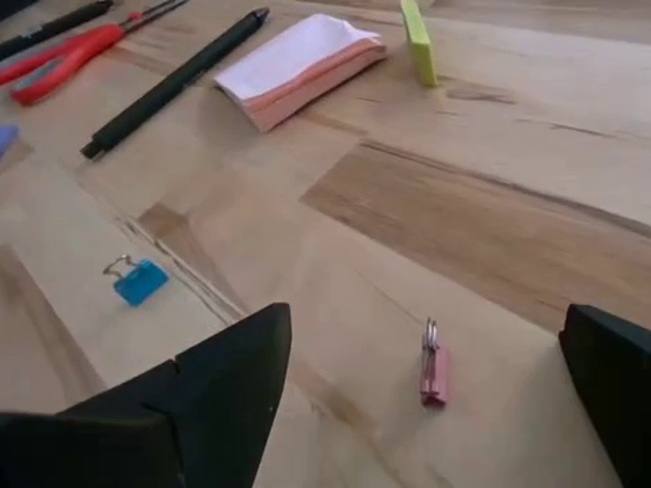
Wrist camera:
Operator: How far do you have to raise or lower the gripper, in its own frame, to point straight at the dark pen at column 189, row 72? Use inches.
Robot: 2.4 in up
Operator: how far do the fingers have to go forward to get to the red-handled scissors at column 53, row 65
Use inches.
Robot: 9.8 in
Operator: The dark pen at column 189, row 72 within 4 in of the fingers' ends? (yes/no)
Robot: no
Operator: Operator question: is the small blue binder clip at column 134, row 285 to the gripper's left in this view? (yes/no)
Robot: yes
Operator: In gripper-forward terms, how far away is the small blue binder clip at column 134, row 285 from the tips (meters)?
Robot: 0.046 m
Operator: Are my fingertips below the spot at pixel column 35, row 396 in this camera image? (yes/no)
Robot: no
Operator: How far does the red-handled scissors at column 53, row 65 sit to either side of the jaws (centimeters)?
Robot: 25.7 cm to the left
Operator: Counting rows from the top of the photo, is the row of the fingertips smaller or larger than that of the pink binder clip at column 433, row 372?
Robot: smaller
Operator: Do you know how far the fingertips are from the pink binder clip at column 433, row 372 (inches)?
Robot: 0.6 in
